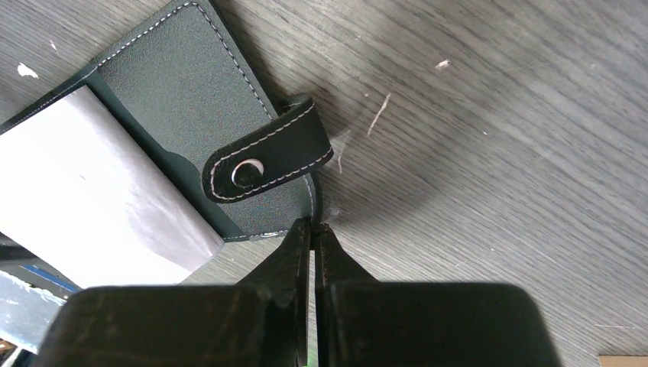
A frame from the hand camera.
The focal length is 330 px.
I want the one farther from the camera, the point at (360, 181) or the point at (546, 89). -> I'd go with the point at (360, 181).
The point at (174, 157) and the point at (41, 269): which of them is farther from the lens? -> The point at (41, 269) is the more distant one.
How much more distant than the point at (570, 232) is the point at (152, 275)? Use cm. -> My estimate is 4.9 centimeters.
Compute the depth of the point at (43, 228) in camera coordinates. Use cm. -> That's 16.1 centimeters.
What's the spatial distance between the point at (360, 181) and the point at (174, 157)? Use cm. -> Roughly 8.2 centimeters in a straight line.
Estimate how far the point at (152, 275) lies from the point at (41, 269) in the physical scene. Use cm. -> Somewhere around 22.0 centimeters.
